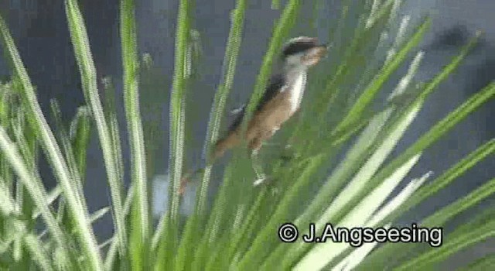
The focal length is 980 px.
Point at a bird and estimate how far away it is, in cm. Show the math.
Pixel: (272, 103)
Opposite edges: (181, 193), (317, 38)
Size in pixels = √((317 - 181)² + (193 - 38)²) = 206 px
Real size ≈ 22.0 cm
Depth = focal length × real size / size in pixels = 980 × 22.0 / 206 = 104.7 cm
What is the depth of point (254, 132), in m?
1.033
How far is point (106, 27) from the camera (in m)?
1.125
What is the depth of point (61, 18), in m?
1.139
